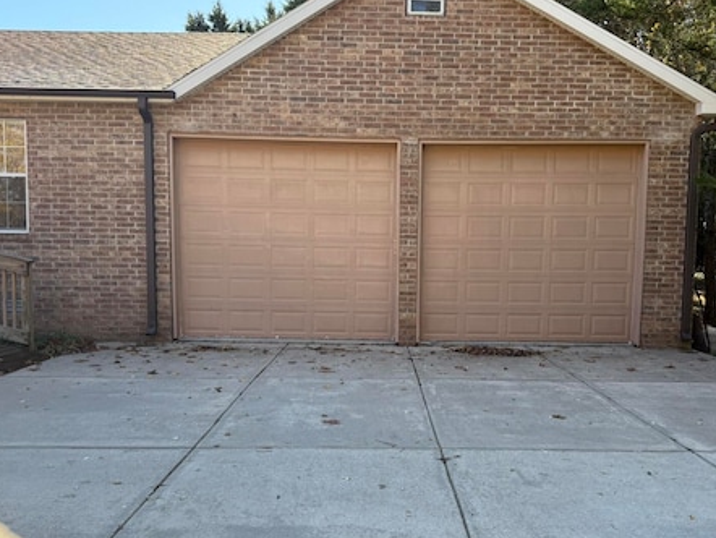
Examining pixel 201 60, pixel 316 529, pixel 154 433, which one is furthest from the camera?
pixel 201 60

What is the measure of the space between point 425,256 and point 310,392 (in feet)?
12.0

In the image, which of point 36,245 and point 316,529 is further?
point 36,245

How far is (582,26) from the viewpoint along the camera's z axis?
369 inches

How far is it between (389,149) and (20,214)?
5.26 metres

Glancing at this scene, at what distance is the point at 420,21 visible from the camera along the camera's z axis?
379 inches

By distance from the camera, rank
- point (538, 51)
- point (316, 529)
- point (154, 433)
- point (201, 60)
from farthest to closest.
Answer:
point (201, 60) → point (538, 51) → point (154, 433) → point (316, 529)

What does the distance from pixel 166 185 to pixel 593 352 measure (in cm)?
634

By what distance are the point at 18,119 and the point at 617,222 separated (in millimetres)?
8450

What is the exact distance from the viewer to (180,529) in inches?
143

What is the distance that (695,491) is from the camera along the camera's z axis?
4.18m

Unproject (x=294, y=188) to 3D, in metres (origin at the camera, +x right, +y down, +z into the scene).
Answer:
(-0.90, -1.13, 9.91)

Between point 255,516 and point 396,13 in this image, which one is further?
point 396,13

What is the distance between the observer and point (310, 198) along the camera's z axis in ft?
32.6

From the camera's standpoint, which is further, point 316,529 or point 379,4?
point 379,4

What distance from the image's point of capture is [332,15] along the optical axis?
9632mm

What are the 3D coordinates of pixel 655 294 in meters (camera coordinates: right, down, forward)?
(4.23, 0.36, 9.67)

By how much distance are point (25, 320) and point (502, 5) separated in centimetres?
749

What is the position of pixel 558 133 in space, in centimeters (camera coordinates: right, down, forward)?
(277, -186, 957)

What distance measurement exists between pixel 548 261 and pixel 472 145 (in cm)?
199

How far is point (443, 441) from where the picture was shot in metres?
5.21

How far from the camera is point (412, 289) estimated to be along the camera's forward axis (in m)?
9.78

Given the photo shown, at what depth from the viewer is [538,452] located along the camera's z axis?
4952 millimetres
